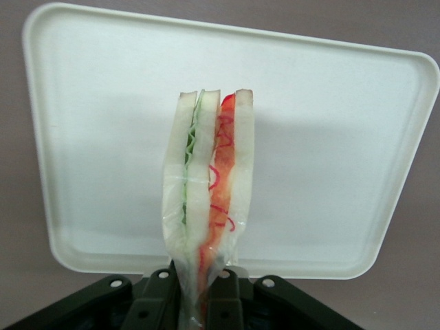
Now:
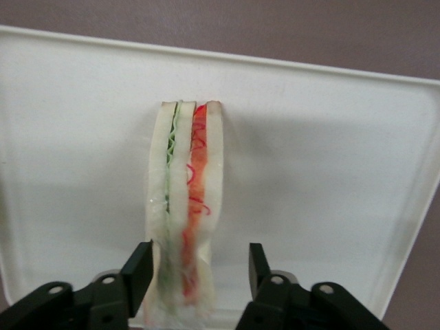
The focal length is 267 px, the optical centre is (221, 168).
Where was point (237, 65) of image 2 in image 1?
[257, 39]
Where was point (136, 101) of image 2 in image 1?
[171, 70]
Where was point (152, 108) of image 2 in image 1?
[185, 77]
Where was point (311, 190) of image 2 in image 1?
[317, 149]
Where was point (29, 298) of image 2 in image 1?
on the gripper
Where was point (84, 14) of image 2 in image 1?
out of view
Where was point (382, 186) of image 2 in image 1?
[376, 145]
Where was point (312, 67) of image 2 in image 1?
[319, 41]
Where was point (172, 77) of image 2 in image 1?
[202, 49]
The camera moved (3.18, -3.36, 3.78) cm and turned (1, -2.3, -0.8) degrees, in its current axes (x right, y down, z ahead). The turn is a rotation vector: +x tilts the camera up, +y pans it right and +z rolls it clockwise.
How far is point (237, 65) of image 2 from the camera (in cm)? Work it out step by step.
Match in image 1: (257, 39)
Lens distortion: small
Without the rotation = (257, 39) rotated by (-1, 2.3, 0.8) degrees = (269, 44)
Disparity in x = 269 - 237 = 32 px
Pixels from centre = 269 - 221 = 48 px
Depth = (focal length · move right - pixels from centre · move ahead) / disparity = (267 · 3.18 - 48 · 3.78) / 32 = (849.06 - 181.44) / 32 = 667.62 / 32 = 20.9 cm
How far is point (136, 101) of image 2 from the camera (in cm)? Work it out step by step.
Match in image 1: (171, 70)
Lens distortion: small
Without the rotation = (171, 70) rotated by (-1, 2.3, 0.8) degrees = (184, 75)
Disparity in x = 184 - 136 = 48 px
Pixels from centre = 184 - 221 = -37 px
Depth = (focal length · move right - pixels from centre · move ahead) / disparity = (267 · 3.18 - (-37) · 3.78) / 48 = (849.06 - (-139.86)) / 48 = 988.92 / 48 = 20.6 cm
